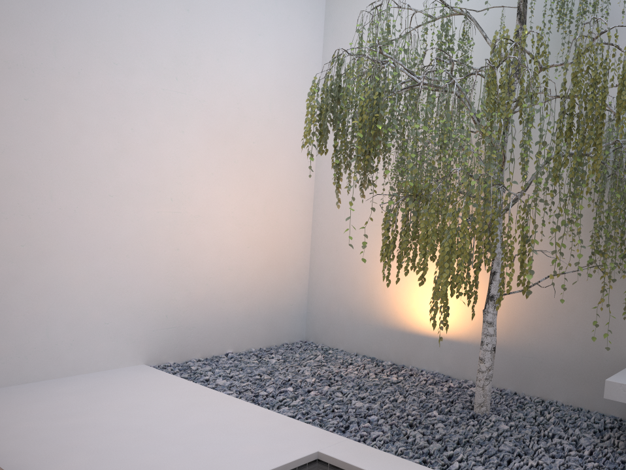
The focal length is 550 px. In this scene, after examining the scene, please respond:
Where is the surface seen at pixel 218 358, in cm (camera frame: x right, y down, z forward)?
(-72, 101, 480)

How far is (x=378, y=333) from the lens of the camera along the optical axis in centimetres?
477

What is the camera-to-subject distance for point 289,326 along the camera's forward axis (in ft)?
17.6

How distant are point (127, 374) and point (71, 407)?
2.27 ft

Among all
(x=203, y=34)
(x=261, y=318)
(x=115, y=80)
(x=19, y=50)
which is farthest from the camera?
(x=261, y=318)

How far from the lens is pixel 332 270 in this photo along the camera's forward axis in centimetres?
522

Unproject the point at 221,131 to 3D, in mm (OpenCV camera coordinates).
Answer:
(-695, -811, 4805)

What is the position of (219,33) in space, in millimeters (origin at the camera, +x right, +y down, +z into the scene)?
(-700, -1547, 4749)

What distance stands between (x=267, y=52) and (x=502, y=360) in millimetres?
3236

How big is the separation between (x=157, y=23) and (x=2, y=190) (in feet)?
4.93

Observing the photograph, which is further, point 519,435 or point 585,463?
point 519,435

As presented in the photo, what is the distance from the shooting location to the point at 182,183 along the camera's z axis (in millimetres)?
4629

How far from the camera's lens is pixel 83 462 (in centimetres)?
279

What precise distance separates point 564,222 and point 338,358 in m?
2.64

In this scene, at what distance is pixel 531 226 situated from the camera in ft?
12.1

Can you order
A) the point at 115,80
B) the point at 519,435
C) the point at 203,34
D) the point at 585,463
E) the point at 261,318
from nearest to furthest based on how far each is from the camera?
1. the point at 585,463
2. the point at 519,435
3. the point at 115,80
4. the point at 203,34
5. the point at 261,318

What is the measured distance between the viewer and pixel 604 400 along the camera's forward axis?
10.6 feet

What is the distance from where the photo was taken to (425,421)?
3.17m

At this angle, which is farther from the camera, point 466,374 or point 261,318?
point 261,318

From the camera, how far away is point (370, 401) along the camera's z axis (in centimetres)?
363

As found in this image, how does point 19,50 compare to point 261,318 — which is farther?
point 261,318

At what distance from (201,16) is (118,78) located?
2.67ft

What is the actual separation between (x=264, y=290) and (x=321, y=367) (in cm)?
103
